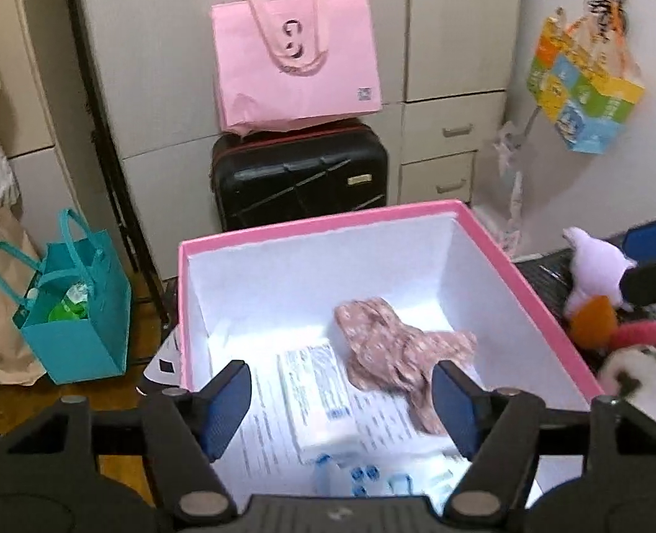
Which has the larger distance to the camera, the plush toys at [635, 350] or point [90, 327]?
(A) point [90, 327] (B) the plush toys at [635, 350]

(A) point [90, 327]

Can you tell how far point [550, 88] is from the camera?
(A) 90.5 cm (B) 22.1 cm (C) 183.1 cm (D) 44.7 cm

(A) 90.5 cm

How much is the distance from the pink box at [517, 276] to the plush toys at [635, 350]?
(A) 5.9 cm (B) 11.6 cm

(B) 11.6 cm

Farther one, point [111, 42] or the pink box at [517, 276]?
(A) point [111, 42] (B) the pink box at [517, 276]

(A) point [111, 42]

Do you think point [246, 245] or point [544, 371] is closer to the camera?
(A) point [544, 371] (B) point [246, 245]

(A) point [544, 371]

